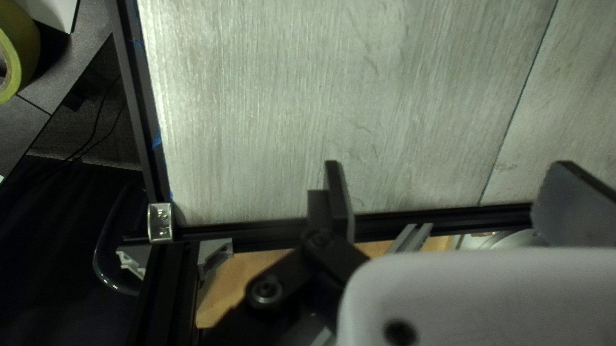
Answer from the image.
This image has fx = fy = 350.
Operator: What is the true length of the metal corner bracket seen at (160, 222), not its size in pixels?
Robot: Roughly 3.5 cm.
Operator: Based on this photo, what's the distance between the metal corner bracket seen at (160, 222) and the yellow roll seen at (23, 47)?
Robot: Roughly 20.3 cm.
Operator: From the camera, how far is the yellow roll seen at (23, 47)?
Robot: Roughly 31.3 cm.
